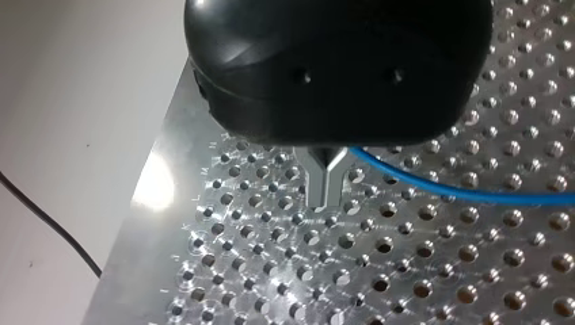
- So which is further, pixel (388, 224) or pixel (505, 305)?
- pixel (388, 224)
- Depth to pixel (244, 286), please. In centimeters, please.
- about 23.1 cm
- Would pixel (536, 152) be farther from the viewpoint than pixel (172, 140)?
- no
